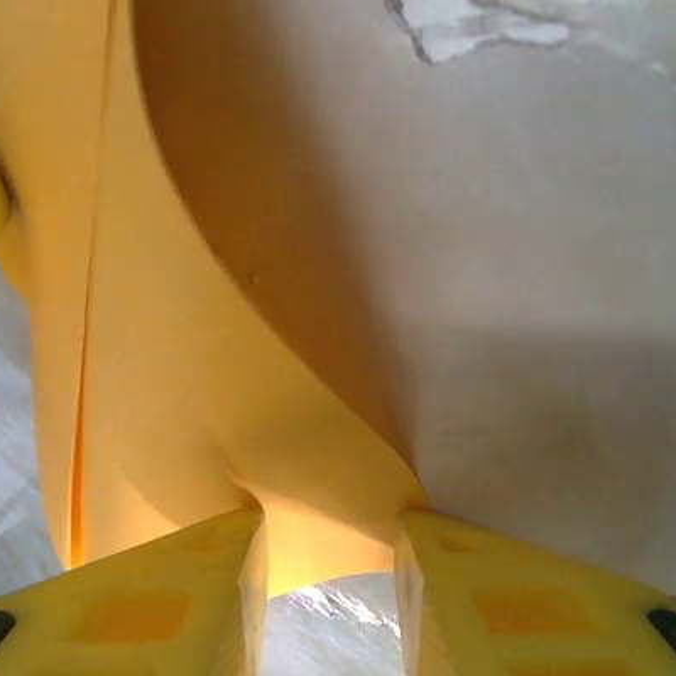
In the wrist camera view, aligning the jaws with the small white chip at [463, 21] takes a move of 1.1 centimetres right and 6.8 centimetres up.
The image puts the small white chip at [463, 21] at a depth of 5.8 centimetres.
